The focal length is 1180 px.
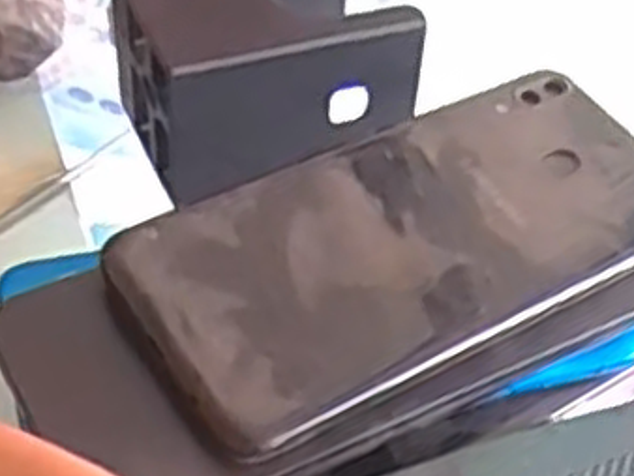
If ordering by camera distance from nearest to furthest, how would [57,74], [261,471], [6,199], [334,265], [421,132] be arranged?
1. [261,471]
2. [334,265]
3. [421,132]
4. [6,199]
5. [57,74]

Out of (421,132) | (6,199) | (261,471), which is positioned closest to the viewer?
(261,471)

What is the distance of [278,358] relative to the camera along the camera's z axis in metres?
0.273

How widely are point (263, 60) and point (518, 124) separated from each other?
0.244 feet

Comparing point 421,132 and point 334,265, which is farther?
point 421,132

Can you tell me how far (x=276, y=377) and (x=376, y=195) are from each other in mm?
65

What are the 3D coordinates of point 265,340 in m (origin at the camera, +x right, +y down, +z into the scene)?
(-0.012, 0.024, 0.278)

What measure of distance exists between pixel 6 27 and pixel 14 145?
0.120 feet

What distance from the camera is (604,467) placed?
30.0cm

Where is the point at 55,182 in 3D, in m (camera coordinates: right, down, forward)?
(-0.080, -0.017, 0.369)

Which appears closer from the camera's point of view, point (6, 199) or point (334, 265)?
point (334, 265)

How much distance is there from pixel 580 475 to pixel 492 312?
0.049 metres

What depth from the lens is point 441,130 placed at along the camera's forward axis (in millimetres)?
326

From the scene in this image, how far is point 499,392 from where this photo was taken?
0.301 m

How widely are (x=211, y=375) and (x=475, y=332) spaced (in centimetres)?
6.6

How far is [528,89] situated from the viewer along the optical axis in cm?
34.3

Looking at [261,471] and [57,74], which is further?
[57,74]

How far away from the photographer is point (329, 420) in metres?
0.272

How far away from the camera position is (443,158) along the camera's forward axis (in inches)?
12.63

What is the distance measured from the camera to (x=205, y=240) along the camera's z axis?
299 mm

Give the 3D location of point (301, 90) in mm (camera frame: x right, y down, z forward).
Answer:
(-5, -43, 349)

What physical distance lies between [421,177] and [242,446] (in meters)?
0.094

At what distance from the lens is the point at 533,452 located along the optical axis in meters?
0.299
